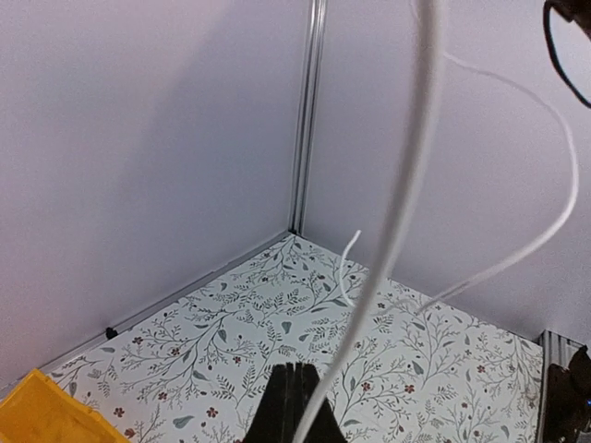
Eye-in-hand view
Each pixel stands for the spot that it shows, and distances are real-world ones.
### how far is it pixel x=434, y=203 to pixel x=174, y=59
58.9 centimetres or so.

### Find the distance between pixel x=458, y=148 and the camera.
Maybe 57.7 centimetres.

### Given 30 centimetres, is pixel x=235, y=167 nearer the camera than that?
no

